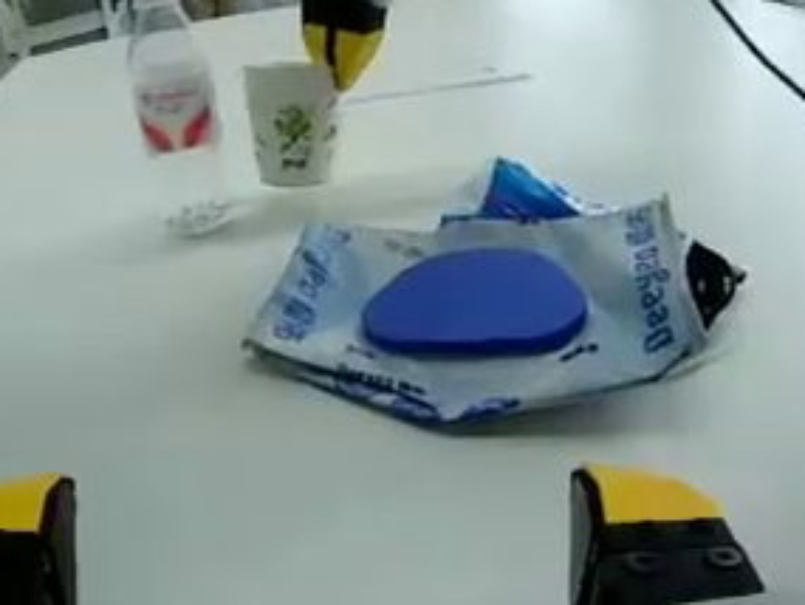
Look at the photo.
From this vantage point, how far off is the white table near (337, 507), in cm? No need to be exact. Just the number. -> 22
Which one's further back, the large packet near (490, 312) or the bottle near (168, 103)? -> bottle
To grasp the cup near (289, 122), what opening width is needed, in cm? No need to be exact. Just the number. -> 5
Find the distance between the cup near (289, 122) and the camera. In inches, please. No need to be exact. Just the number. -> 15
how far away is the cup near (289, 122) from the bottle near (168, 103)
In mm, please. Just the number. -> 81
